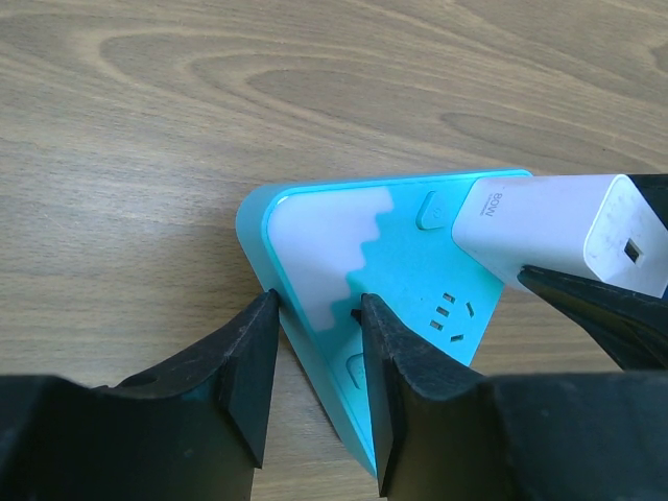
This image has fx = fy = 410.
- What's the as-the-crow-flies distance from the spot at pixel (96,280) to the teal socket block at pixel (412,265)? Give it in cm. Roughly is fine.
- Somewhere around 12 cm.
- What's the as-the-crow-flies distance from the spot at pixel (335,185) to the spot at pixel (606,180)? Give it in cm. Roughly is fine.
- Somewhere around 9 cm.
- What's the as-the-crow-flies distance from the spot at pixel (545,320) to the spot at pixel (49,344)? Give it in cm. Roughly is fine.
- Somewhere around 24 cm.
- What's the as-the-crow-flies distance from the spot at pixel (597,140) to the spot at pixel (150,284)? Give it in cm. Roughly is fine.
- Somewhere around 25 cm.
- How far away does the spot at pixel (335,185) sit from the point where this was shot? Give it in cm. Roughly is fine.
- I'd estimate 14 cm.
